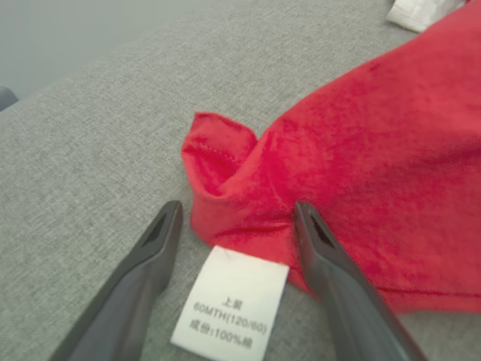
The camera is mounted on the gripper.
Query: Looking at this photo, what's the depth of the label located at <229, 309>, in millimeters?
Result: Maybe 85 millimeters.
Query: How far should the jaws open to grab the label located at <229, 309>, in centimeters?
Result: Somewhere near 2.8 centimeters.
